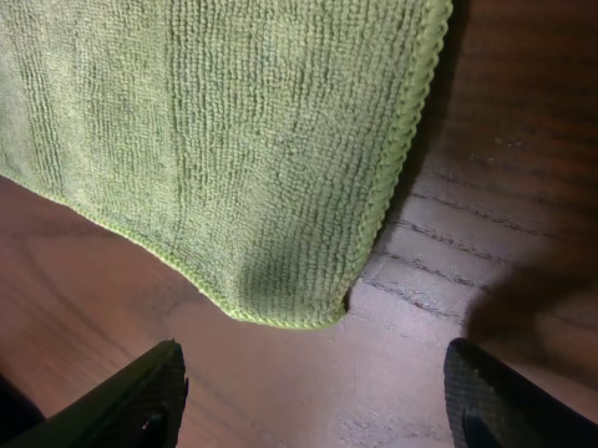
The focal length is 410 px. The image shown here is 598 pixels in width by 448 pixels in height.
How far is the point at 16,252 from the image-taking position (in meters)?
0.216

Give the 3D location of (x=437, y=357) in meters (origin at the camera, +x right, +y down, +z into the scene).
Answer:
(0.036, 0.035, 0.103)

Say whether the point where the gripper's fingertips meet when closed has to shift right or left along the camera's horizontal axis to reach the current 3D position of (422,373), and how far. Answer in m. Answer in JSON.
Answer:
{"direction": "right", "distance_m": 0.031}

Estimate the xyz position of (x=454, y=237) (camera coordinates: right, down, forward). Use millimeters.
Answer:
(35, 3, 89)

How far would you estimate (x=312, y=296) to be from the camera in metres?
0.114

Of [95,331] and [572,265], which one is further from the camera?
[95,331]

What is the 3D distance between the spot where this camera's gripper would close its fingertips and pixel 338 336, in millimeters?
26

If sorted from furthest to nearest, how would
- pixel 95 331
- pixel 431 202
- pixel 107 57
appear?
pixel 95 331, pixel 107 57, pixel 431 202

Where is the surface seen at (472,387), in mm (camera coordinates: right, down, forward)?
(34, 32, 77)

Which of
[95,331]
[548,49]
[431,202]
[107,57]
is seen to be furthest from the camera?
[95,331]

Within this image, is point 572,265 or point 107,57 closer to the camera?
point 572,265

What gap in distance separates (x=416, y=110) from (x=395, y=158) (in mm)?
11

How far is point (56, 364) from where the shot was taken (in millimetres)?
248

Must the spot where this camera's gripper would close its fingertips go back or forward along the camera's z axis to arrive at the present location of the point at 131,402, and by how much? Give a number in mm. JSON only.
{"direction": "back", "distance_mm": 24}

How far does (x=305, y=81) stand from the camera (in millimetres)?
92

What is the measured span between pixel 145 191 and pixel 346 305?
0.257 ft

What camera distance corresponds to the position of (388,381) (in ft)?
0.377

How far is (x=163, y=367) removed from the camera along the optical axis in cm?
8.4

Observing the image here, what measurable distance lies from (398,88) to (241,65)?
4.2 cm

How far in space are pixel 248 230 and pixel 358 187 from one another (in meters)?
0.037

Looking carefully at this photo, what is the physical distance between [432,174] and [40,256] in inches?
7.79

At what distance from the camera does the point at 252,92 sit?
102 millimetres

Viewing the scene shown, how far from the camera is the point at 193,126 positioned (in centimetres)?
11.6

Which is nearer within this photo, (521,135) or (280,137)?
(521,135)

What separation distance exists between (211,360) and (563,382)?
118mm

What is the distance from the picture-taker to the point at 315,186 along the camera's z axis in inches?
3.91

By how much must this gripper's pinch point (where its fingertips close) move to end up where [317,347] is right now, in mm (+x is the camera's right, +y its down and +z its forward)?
(3, 4, 30)
